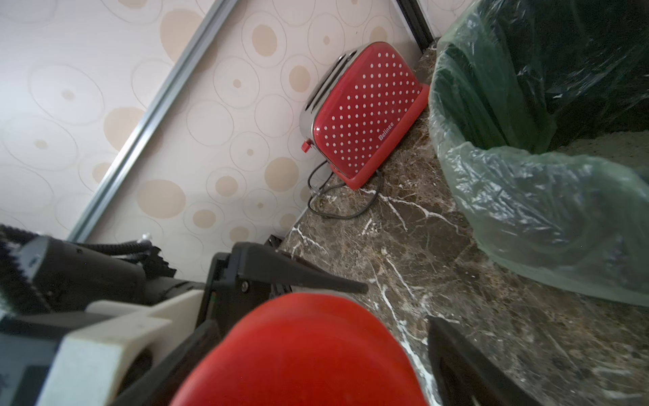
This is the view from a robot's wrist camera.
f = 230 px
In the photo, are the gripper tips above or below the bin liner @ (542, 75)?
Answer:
In the photo, the gripper tips are below the bin liner @ (542, 75).
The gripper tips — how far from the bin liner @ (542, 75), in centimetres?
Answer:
Looks like 29.8 cm.
